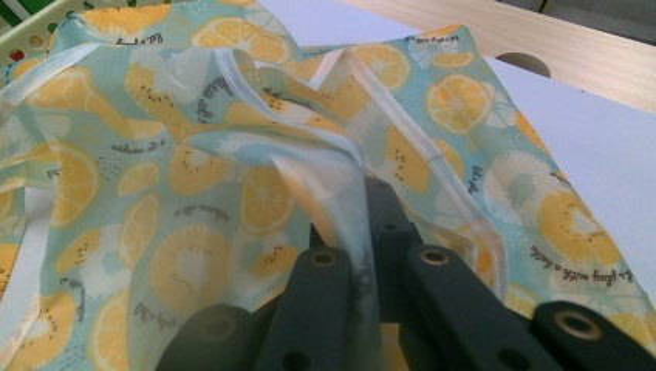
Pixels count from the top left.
Q1. Looking at this photo, is the spot at (290, 302) or the spot at (497, 194) farther from where the picture was taken?
A1. the spot at (497, 194)

Q2. Depth-wise, the spot at (498, 133) or the spot at (477, 228): which comes first?
A2. the spot at (477, 228)

Q3. I'm wondering how far the spot at (379, 155) is from the spot at (126, 194). (in inches) No need to be exact.
A3. 6 in

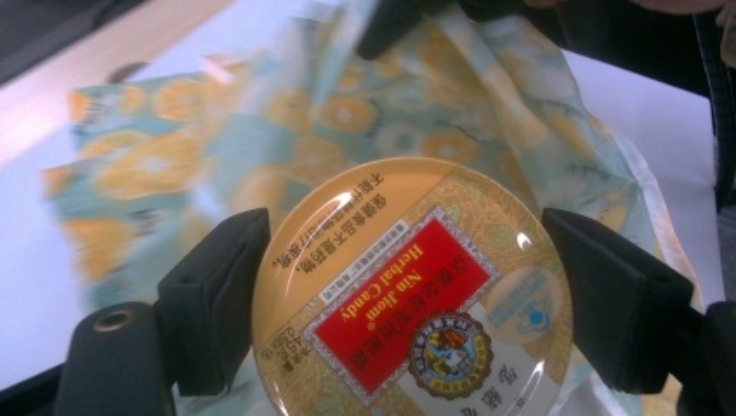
Q4. Looking at this photo, is the spot at (54, 212) or the spot at (2, 113) farther from where the picture was taken?
A4. the spot at (2, 113)

Q5. Depth-wise, the spot at (372, 286) or the spot at (61, 295): which comes first?
A5. the spot at (372, 286)

Q6. I'm wondering how far the spot at (2, 113) is from the spot at (372, 286). (in inches) No need to be exact.
A6. 16 in

